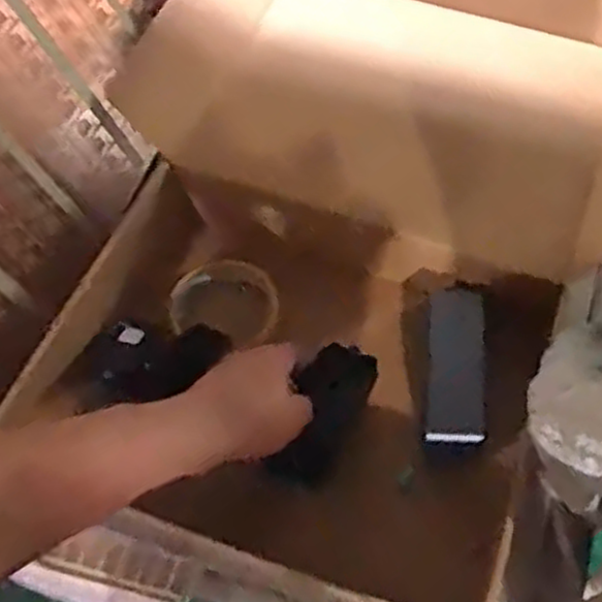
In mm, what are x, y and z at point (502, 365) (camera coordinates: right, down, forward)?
(160, 51, 592)

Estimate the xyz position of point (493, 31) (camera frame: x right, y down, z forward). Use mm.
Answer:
(188, -266, 707)

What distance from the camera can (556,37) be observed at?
0.692m

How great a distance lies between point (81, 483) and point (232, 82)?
15.60 inches

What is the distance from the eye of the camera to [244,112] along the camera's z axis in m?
0.719

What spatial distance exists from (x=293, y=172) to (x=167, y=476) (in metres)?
0.337

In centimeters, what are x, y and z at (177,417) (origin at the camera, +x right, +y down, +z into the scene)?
(-7.3, 7.0, 50.3)

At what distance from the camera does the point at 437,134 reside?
705mm

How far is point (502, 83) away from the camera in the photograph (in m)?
0.687

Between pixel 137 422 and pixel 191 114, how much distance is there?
34.9cm

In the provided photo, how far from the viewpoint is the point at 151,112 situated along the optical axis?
730 millimetres

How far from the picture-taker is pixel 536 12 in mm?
690

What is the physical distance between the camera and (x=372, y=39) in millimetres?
703

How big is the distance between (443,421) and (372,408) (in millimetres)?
60

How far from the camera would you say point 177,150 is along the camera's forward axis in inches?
29.79

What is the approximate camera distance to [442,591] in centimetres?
58.5

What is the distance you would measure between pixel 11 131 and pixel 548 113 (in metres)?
0.458

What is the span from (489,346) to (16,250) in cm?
38.6

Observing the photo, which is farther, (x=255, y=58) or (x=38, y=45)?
(x=255, y=58)

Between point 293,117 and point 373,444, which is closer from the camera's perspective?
point 373,444

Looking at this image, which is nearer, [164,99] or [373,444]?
[373,444]
